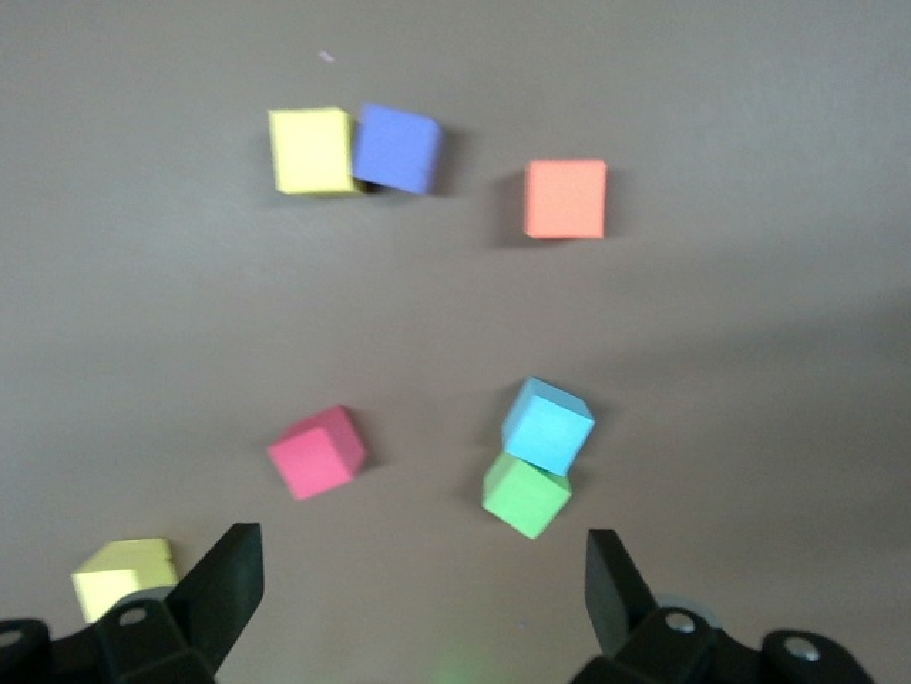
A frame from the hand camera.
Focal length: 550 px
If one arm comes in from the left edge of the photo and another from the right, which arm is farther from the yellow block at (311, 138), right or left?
right

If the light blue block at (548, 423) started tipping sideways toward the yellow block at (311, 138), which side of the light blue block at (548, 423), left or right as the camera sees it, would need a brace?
left

